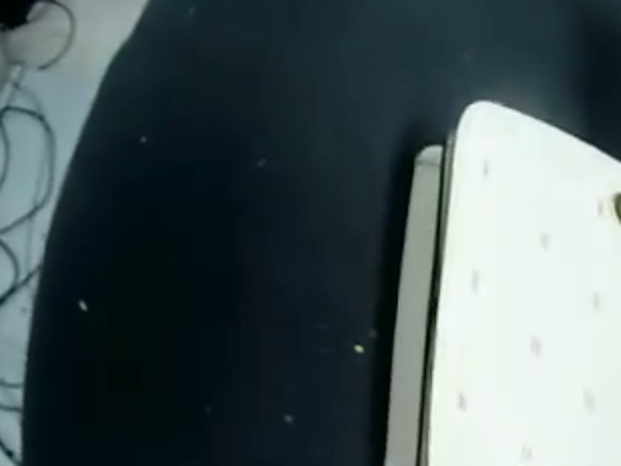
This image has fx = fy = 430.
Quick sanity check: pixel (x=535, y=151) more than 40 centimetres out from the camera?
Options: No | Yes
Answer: No
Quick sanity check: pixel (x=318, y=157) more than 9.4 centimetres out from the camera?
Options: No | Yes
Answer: Yes
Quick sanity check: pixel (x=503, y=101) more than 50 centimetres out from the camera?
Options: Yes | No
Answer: No
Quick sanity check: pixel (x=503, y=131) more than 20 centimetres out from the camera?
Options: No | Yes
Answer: No
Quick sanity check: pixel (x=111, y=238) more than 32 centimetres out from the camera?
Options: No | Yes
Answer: No
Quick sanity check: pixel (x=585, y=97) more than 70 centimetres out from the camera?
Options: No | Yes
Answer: No
